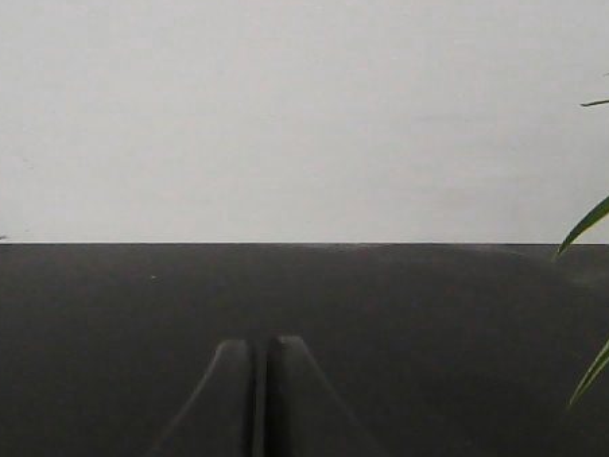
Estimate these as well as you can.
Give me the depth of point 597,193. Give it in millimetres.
909 mm
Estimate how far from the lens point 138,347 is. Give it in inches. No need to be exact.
23 in
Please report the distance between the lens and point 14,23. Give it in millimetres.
781 mm
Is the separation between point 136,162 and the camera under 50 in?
yes
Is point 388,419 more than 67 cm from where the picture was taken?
no
